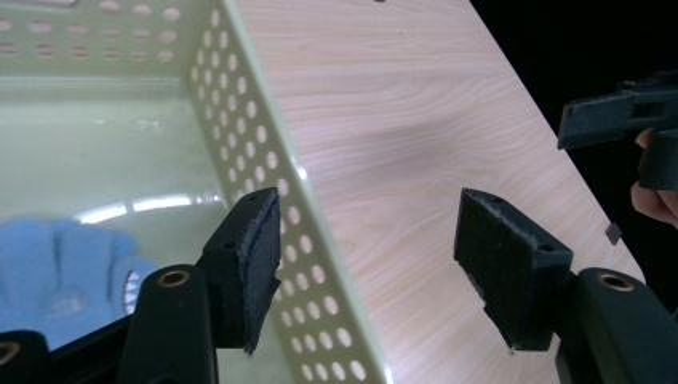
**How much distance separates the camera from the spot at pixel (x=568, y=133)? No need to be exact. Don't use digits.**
One hundred seventy-seven millimetres.

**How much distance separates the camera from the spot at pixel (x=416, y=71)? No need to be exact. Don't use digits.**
Four hundred seven millimetres.

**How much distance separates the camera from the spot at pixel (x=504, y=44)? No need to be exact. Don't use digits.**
Six hundred eighteen millimetres.

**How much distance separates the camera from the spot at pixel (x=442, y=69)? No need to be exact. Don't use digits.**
Four hundred forty millimetres.

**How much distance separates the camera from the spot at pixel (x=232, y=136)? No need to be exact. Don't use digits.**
Two hundred three millimetres.

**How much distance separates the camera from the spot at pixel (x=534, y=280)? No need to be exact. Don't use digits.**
Sixty-nine millimetres.

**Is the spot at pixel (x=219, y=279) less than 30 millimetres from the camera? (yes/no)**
No.

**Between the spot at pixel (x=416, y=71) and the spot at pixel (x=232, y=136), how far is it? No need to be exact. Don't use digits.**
Two hundred seventy-eight millimetres.

